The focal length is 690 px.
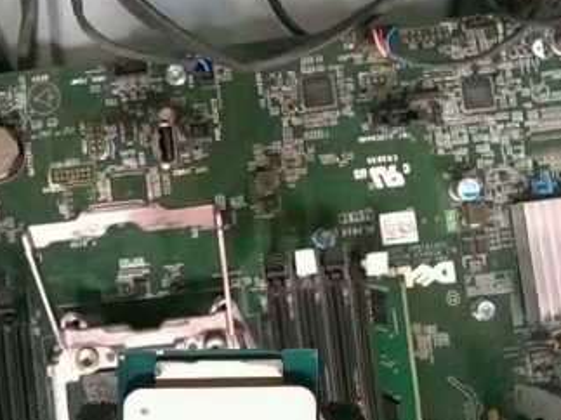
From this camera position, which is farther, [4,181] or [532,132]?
[532,132]

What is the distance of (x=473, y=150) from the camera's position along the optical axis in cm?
26.4

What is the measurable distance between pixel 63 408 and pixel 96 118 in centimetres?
10.7

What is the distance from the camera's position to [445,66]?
0.862 feet

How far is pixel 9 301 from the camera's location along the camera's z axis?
23.7cm

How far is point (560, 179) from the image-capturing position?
0.27 metres

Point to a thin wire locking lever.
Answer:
(223, 254)

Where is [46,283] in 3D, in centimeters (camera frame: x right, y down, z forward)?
(-8.6, 2.7, 24.8)

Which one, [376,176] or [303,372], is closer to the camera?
[303,372]

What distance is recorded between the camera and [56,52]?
0.862 ft

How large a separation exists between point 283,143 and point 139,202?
58 mm

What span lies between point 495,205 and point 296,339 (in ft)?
0.29

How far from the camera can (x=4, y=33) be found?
26.3 centimetres

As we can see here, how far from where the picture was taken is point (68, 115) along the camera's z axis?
0.25 meters

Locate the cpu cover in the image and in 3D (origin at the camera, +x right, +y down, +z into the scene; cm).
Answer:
(171, 217), at (-4.0, 0.3, 25.0)

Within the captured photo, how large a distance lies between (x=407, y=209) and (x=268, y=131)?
0.06 metres

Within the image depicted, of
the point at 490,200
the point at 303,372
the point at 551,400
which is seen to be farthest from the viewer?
the point at 490,200

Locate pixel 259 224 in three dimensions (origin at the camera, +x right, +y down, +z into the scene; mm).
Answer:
(-8, 5, 256)

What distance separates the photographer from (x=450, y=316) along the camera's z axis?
0.26 meters
